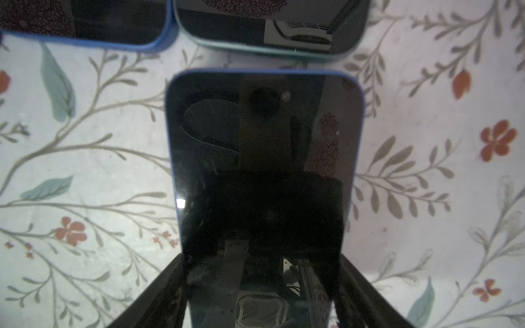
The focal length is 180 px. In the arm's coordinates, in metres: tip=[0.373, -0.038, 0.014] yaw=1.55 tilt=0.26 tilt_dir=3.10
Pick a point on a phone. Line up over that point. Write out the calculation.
Phone: pixel (310, 29)
Going straight down, the gripper lands at: (258, 259)
Offset right in the image ≈ 0.020 m
Offset up in the image ≈ 0.098 m
Image right, in the arm's axes = (cos(yaw), sin(yaw)) = (cos(1.55), sin(1.55)) = (0.021, 1.000)
Image up, in the arm's axes = (-sin(yaw), cos(yaw)) = (-1.000, 0.021)
Move = offset right · image right + offset up · image up = 0.020 · (0.021, 1.000) + 0.098 · (-1.000, 0.021) = (-0.098, 0.022) m
Goal = tip + move = (0.373, -0.038) + (-0.098, 0.022) = (0.275, -0.016) m
Length of the move = √((-0.098)² + 0.022²) = 0.100 m
Lined up to begin with (within 0.02 m)? 0.100 ≥ 0.02, so no
